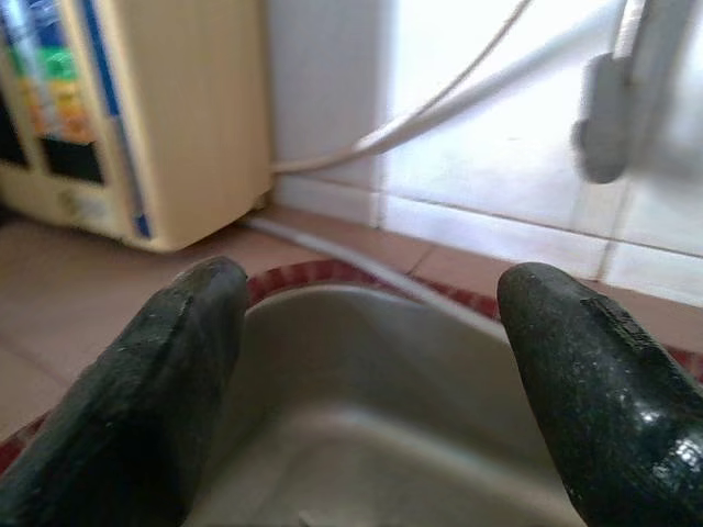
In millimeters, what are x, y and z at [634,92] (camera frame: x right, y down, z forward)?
(155, -88, 234)

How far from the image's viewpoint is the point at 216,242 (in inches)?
15.04

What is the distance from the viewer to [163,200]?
1.006ft

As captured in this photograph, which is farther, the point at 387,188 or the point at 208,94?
the point at 387,188

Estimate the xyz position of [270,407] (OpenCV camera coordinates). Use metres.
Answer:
(-0.064, 0.126, 0.357)

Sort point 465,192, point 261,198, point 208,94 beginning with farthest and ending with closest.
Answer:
point 261,198
point 465,192
point 208,94

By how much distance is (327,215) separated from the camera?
17.20 inches

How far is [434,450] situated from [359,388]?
0.261ft

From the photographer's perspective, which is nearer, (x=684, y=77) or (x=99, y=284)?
(x=684, y=77)

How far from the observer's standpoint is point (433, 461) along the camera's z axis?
0.355 meters

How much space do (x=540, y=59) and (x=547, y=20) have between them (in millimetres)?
24

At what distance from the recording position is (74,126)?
0.984 ft

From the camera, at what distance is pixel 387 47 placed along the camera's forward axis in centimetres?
34.5

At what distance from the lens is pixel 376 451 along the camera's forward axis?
0.367 meters

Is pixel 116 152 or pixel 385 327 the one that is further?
pixel 385 327

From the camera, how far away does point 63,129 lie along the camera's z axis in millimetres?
305

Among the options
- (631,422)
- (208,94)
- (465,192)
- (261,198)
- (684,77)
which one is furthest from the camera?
(261,198)

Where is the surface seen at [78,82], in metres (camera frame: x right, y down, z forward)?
(-0.175, -0.112, 0.280)

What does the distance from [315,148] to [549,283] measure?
13.93 inches

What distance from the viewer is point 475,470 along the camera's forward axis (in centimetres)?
34.5

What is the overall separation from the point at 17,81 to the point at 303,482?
365mm

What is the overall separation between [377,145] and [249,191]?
121mm

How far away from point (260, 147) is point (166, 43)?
5.38 inches
